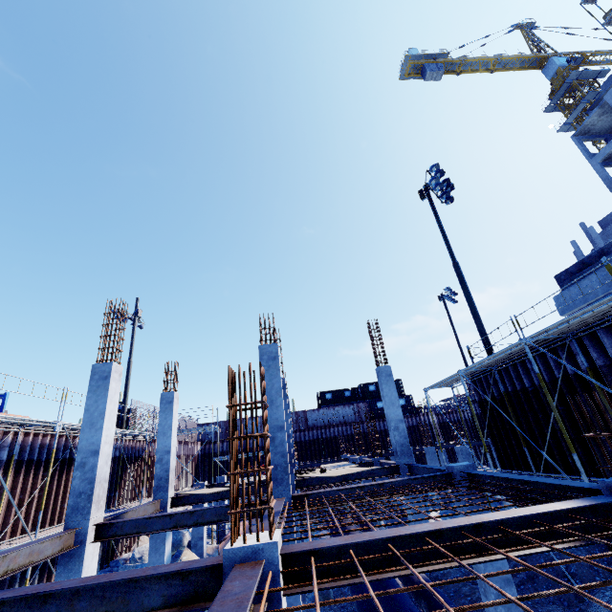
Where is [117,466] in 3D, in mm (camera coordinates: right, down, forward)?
(-11707, 9929, 18969)

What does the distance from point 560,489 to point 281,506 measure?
17.0 ft

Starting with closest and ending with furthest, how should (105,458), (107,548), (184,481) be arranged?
(105,458), (107,548), (184,481)

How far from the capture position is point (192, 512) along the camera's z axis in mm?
7922

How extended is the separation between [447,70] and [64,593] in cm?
6369

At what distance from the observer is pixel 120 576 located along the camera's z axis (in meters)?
3.45

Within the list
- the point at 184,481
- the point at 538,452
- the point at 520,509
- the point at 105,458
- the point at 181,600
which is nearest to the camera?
the point at 181,600

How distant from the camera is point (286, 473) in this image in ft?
26.5

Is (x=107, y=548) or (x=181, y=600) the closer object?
(x=181, y=600)

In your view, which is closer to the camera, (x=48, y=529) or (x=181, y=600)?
(x=181, y=600)

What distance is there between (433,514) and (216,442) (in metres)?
24.9

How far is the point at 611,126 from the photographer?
32.2m

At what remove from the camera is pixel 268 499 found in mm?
3631

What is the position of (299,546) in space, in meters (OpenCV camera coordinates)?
(-0.07, 2.86, 3.63)

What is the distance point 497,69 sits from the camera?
47625 millimetres

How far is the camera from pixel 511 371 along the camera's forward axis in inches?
471

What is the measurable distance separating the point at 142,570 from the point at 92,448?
6169 mm

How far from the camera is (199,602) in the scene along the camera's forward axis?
3.39 metres

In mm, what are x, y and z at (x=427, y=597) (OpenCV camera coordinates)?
(3122, 7456, 7836)

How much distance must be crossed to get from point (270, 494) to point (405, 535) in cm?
165

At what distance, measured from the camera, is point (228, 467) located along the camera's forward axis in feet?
113

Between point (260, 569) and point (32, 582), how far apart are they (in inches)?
650

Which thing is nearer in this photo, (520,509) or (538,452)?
(520,509)
